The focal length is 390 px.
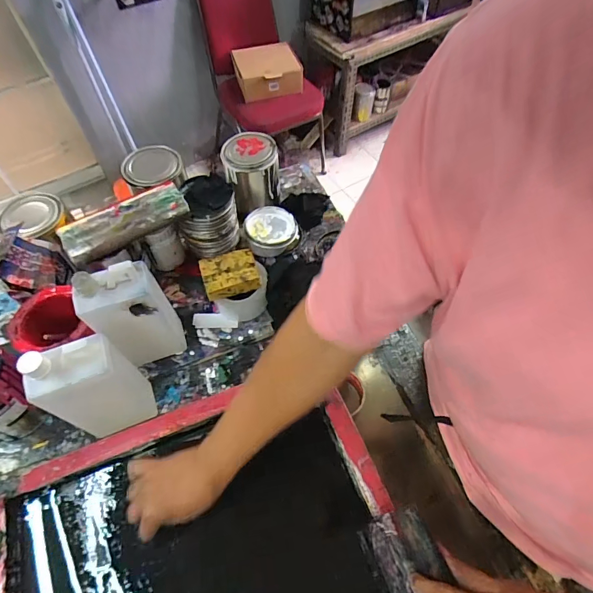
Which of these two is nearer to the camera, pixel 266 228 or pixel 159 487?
pixel 159 487

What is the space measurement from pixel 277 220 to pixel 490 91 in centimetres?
59.4

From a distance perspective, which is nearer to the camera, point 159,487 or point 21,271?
point 159,487

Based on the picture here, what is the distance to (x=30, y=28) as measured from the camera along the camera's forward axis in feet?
4.79

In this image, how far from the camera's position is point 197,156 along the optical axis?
2.15 m

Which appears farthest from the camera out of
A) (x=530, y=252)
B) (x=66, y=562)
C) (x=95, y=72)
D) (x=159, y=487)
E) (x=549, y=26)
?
(x=95, y=72)

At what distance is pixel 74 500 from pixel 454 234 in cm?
61.2

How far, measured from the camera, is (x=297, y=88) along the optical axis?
69.20 inches

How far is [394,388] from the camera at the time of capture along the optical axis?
649 mm

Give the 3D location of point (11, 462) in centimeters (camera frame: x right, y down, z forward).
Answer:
(-43.5, 25.3, 59.2)

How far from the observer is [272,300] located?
0.68 meters

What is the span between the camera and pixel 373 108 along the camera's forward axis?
220.8cm

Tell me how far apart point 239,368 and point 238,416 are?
0.24m

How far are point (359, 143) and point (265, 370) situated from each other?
2111mm

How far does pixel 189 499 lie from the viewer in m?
0.46

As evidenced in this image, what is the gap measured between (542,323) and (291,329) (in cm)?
23.0

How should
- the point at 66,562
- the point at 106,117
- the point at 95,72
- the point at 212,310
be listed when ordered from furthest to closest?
the point at 106,117 > the point at 95,72 > the point at 212,310 > the point at 66,562

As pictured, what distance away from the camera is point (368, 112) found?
7.196ft

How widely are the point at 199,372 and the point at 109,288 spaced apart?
226 mm

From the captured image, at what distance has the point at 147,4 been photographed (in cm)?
147.8

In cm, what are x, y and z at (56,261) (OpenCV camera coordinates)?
(-38.8, -5.7, 62.7)

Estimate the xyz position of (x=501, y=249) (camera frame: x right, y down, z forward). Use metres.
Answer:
(0.119, -0.027, 0.224)

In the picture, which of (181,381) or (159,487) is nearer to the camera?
(159,487)
